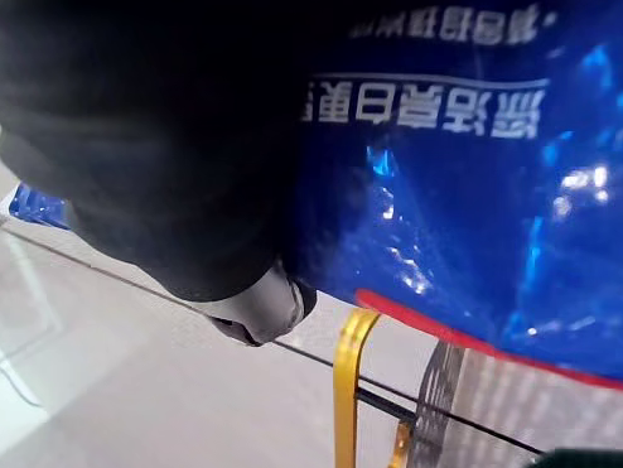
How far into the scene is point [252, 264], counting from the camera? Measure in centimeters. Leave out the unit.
7.6
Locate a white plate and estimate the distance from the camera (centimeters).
not in frame
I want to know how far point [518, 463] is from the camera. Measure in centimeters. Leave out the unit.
31.1
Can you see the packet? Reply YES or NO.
YES
